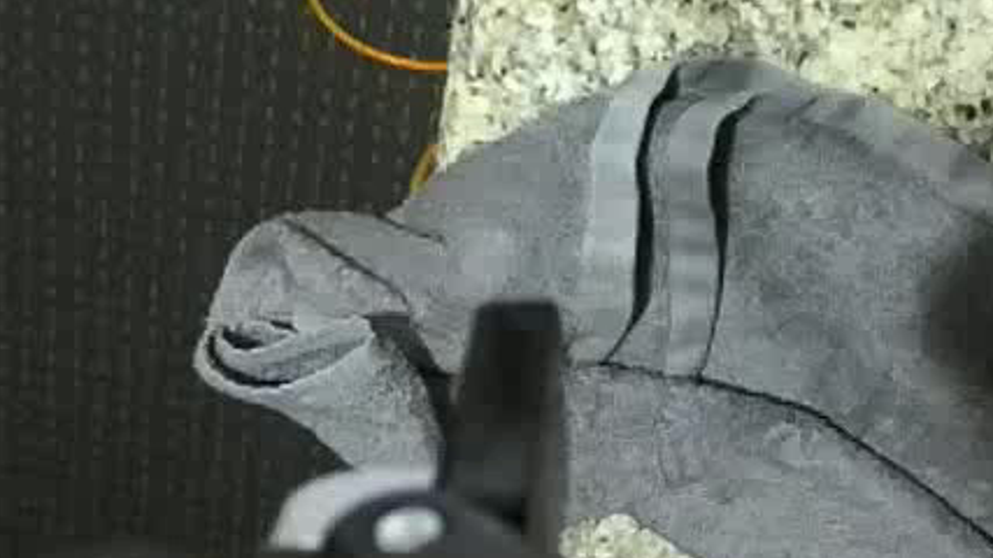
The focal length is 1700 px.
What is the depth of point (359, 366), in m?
0.650
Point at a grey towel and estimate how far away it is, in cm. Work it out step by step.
Location: (908, 370)
Opposite edges: (672, 539), (845, 95)
Size in the image = √((845 − 672)² + (539 − 95)²) = 477 px
Actual size ≈ 19.8 cm
Depth = focal length × actual size / size in the image = 1700 × 19.8 / 477 = 70.6 cm
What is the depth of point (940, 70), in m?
0.640
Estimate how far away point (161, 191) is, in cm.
164.0
